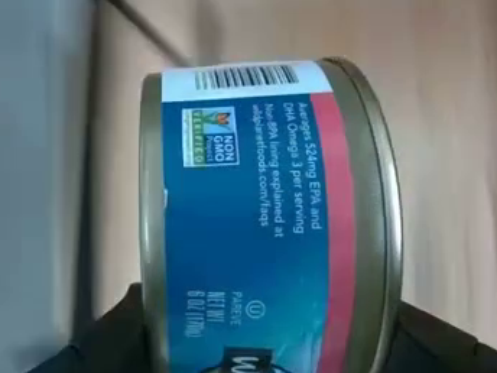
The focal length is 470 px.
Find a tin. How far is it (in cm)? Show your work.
Location: (268, 232)
Edges: (140, 234), (400, 234)
Size in pixels = 400 - 140 = 260 px
Physical size ≈ 4.4 cm
Depth = focal length * physical size / size in pixels = 470 * 4.4 / 260 = 8.0 cm
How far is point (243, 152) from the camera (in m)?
0.081
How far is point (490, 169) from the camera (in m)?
0.327
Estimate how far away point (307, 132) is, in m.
0.082
